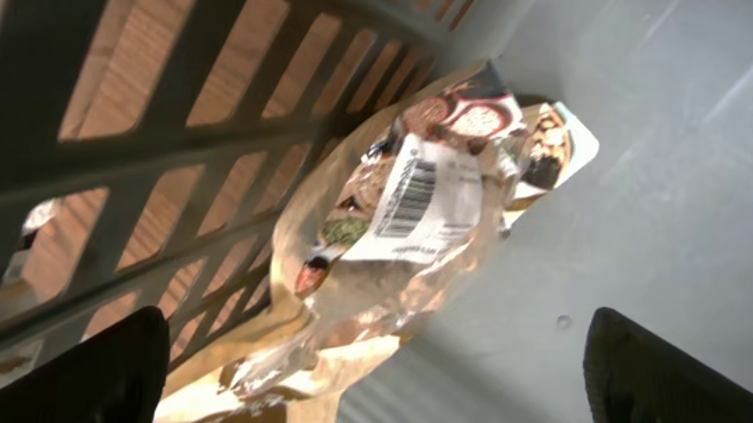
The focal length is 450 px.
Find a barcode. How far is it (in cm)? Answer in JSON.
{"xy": [416, 197], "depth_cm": 12.6}
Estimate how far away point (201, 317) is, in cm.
15.2
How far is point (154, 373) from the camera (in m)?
0.086
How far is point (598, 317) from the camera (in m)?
0.088
